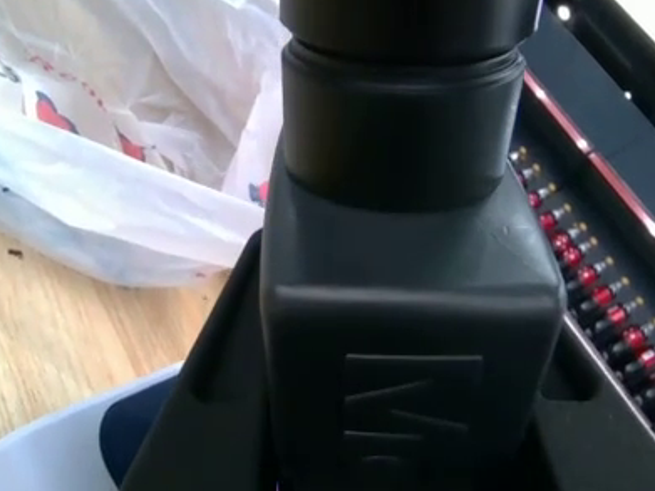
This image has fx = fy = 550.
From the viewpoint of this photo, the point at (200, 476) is 0.068 m away.
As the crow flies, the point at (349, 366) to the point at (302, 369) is 0.006 m.
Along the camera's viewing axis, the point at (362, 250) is 0.066 m out.
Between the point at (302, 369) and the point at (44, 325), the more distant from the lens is the point at (44, 325).
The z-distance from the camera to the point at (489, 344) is 0.062 m.
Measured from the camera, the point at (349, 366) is 0.065 m away.
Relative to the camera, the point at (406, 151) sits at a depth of 0.066 m.
